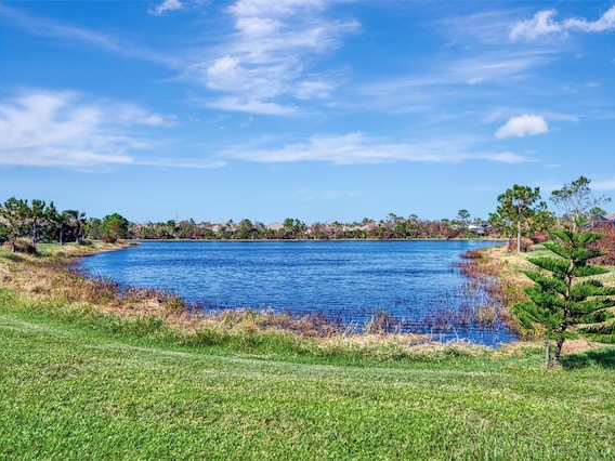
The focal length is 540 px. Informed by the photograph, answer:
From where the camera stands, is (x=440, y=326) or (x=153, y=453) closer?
(x=153, y=453)

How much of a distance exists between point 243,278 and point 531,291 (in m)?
27.6

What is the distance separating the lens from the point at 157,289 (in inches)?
1195

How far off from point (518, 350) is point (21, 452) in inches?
482

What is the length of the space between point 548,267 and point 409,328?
8829mm

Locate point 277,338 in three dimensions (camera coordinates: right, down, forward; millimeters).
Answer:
(-828, 2999, 15144)

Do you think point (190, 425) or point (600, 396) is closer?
point (190, 425)

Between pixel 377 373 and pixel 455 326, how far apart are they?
416 inches

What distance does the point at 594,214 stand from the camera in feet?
173

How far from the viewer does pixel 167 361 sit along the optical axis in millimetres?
10510

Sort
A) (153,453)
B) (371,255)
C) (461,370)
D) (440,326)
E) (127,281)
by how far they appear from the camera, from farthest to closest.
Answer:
(371,255) > (127,281) > (440,326) > (461,370) > (153,453)

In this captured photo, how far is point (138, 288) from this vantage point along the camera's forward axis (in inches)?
1204

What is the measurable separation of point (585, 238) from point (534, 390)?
3921mm

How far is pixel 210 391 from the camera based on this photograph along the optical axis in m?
7.87

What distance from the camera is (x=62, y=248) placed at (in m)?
60.4

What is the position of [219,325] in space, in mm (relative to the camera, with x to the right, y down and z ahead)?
(-2749, 2954, 16964)

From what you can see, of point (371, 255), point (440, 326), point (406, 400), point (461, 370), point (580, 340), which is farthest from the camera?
point (371, 255)

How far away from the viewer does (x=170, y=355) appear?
11.7 meters

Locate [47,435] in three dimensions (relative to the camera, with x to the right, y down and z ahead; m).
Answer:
(-2.98, 2.35, 6.25)

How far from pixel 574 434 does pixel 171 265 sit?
46.7 metres

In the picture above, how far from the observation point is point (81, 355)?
10.1 metres

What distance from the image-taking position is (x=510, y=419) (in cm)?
699

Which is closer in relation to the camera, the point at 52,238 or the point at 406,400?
the point at 406,400
